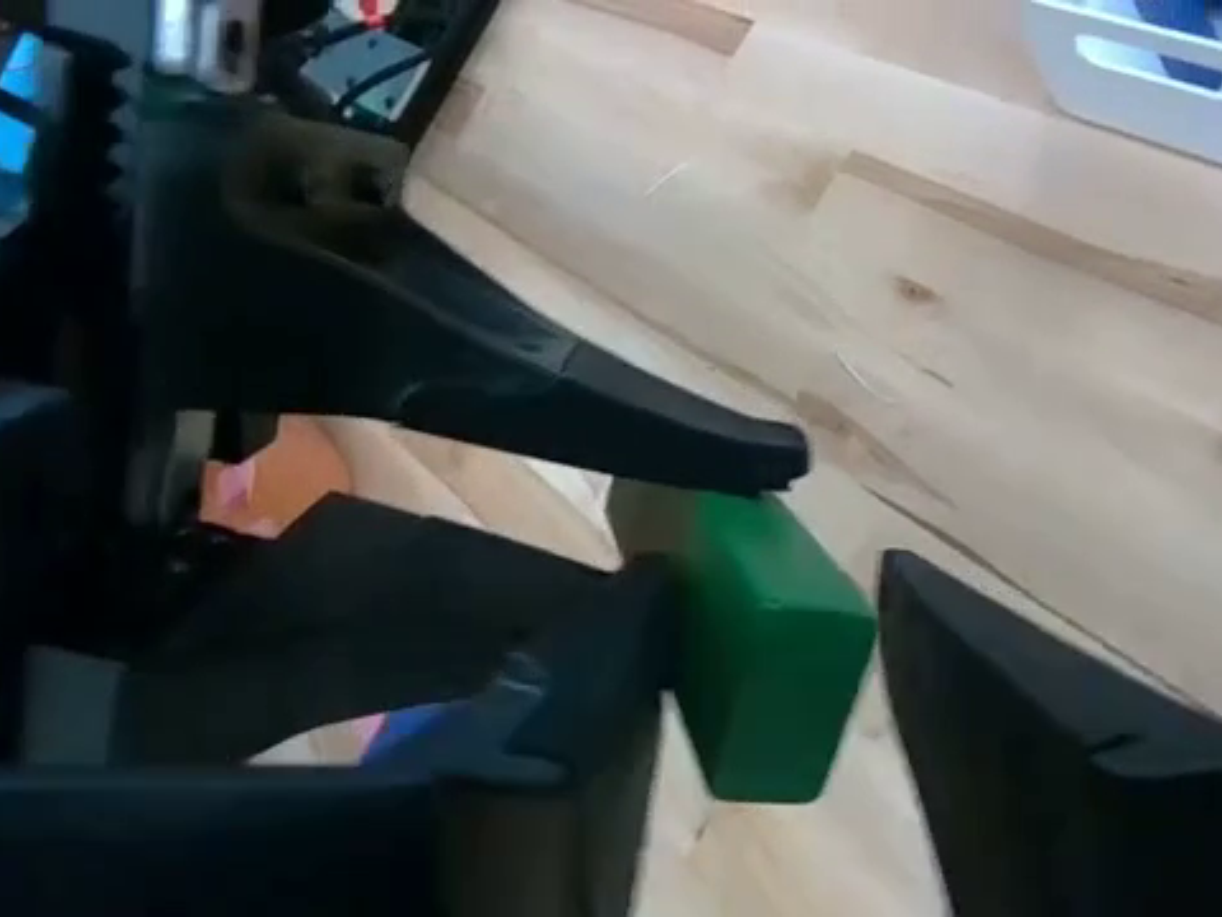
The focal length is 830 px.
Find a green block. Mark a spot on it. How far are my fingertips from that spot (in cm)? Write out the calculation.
Where the fingertips would meet: pixel (791, 594), depth ≈ 10.9 cm
Green block: pixel (780, 615), depth ≈ 8.3 cm
Ahead = object depth - fingertip depth = 8.3 - 10.9 = -2.6 cm
Right of the fingertips ≈ -0.4 cm
Down from the fingertips ≈ -0.2 cm
Distance = sqrt(ahead^2 + right^2 + down^2) = sqrt((-2.6)^2 + (-0.4)^2 + (-0.2)^2) = 2.6 cm
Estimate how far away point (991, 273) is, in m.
0.35
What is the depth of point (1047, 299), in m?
0.33
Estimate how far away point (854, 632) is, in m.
0.08
